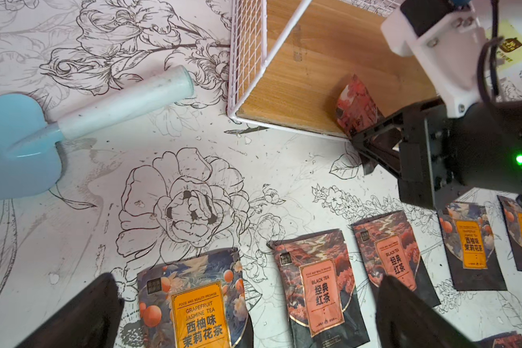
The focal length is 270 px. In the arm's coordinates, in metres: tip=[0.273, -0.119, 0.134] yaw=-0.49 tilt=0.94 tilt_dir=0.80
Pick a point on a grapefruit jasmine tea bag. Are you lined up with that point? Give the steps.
Grapefruit jasmine tea bag: pixel (200, 321)
Where the gripper would land, going straight down: (191, 277)
Gap right in the image ≈ 0.008 m
Gap up in the image ≈ -0.026 m
Image right, in the arm's axes = (cos(yaw), sin(yaw)) = (cos(-0.49), sin(-0.49)) = (0.882, -0.471)
Image up, in the arm's axes = (-sin(yaw), cos(yaw)) = (0.471, 0.882)
Move = gap right × image right + gap up × image up = 0.008 × (0.882, -0.471) + (-0.026) × (0.471, 0.882) = (-0.005, -0.027) m
Target = tip + move = (0.273, -0.119) + (-0.005, -0.027) = (0.268, -0.146) m
Distance to move = √((-0.005)² + (-0.027)²) = 0.027 m
Lined up (within 0.02 m)? 0.027 ≥ 0.02, so no
